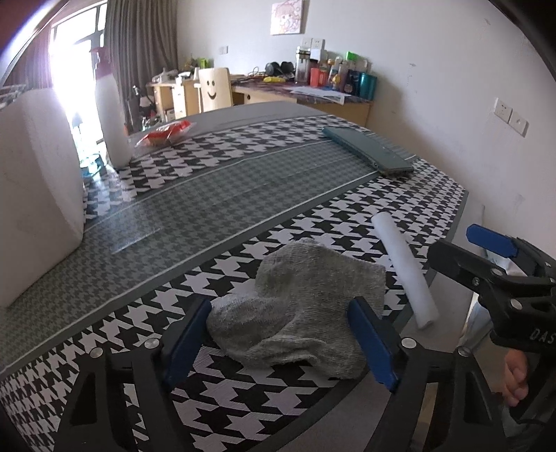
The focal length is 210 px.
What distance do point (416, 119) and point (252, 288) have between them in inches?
42.57

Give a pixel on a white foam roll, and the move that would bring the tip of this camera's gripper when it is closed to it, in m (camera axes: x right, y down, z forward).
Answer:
(403,271), offset (0.093, -0.013, 0.009)

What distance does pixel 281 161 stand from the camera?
24.6 centimetres

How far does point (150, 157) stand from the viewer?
0.816ft

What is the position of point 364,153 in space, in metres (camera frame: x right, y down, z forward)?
(0.121, -0.126, 0.267)

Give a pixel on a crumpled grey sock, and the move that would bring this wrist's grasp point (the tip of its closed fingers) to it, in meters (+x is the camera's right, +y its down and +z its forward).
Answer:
(299,299), offset (0.011, -0.004, -0.018)

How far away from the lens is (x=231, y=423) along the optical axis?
0.076 m

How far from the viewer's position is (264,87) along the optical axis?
2.406ft

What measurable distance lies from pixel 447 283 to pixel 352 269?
0.104 metres

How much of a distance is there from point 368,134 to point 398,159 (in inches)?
5.62

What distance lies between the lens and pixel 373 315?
0.092m

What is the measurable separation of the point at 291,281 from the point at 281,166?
16.2 centimetres

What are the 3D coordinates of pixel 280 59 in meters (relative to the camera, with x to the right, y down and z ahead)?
(0.013, -1.266, 1.086)

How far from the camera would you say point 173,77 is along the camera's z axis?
5.660 ft

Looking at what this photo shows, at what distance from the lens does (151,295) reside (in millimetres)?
120

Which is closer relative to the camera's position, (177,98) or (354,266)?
(354,266)

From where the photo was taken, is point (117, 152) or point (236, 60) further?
point (236, 60)

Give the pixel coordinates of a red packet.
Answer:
[163, 134]

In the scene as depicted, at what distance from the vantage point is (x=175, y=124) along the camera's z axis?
0.273m

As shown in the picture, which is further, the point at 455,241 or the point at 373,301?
the point at 455,241
